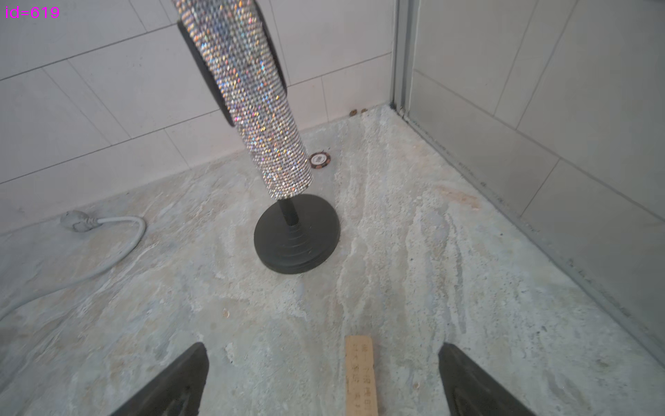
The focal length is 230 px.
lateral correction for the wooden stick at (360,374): Right
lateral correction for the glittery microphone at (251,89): Left
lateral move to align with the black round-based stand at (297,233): Left: 3.4 centimeters
